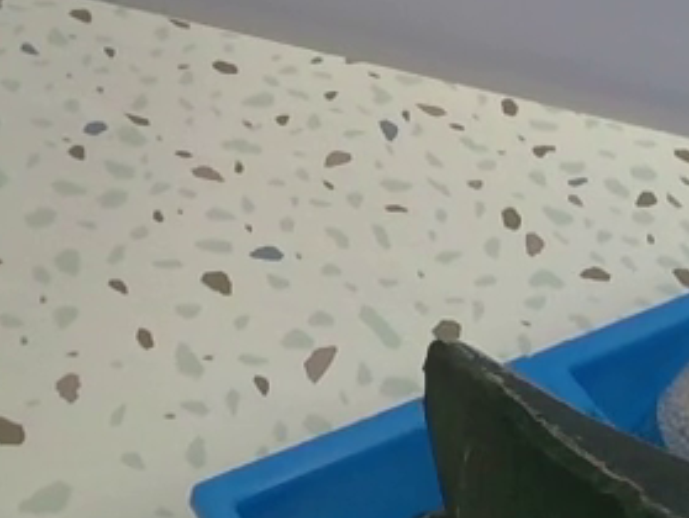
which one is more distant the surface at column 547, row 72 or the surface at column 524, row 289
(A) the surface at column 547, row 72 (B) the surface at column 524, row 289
(A)
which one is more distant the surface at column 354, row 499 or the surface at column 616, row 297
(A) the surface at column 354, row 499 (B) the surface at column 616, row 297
(B)
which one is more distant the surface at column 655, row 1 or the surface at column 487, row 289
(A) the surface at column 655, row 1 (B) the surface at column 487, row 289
(A)
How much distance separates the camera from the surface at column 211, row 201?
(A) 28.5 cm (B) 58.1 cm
(B)
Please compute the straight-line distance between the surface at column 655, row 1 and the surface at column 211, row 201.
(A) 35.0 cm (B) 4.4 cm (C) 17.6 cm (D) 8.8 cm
(A)
